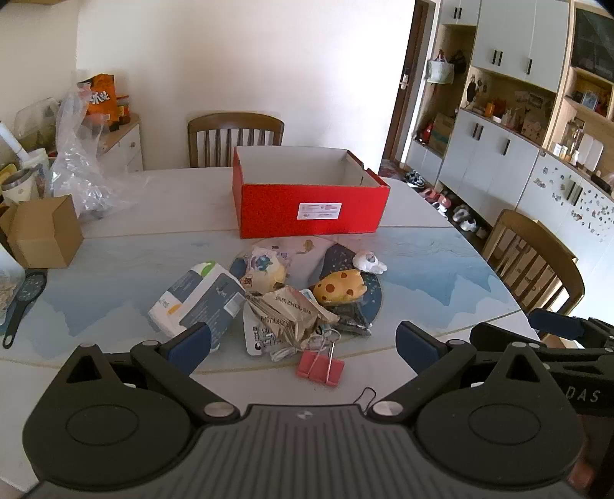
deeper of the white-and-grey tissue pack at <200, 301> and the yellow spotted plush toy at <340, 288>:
the yellow spotted plush toy
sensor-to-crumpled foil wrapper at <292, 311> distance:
32.4 cm
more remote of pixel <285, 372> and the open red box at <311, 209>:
the open red box at <311, 209>
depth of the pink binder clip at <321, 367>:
32.8 cm
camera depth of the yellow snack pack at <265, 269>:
39.9 cm
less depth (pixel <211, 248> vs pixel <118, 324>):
pixel <118, 324>
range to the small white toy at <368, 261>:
47.8 cm
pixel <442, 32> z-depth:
214.5 cm
